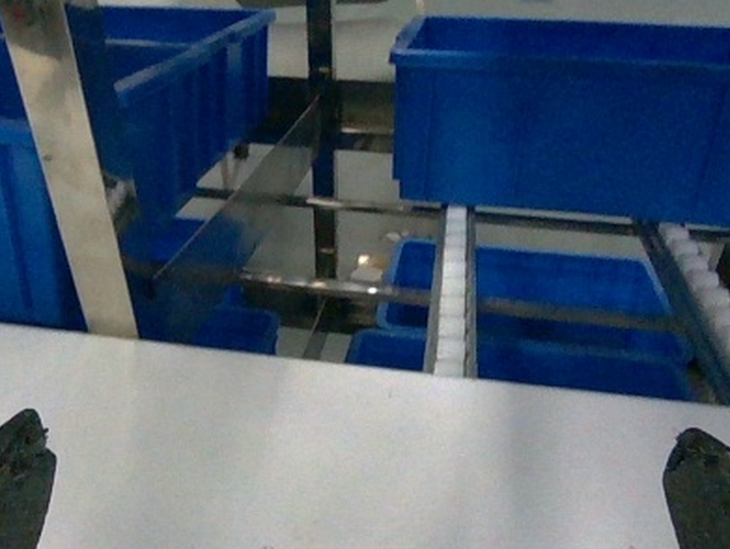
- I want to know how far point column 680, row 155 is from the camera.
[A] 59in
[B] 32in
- [B] 32in
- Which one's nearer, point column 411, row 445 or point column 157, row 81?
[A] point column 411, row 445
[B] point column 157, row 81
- [A] point column 411, row 445
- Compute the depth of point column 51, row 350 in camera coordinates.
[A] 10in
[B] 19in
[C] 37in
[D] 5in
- [B] 19in
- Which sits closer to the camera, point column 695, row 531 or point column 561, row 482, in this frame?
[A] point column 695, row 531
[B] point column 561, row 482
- [A] point column 695, row 531
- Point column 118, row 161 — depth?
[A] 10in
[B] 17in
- [B] 17in
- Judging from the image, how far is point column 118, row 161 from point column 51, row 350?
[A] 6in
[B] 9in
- [A] 6in
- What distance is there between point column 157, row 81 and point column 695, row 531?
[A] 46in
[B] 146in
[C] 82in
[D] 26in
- [D] 26in
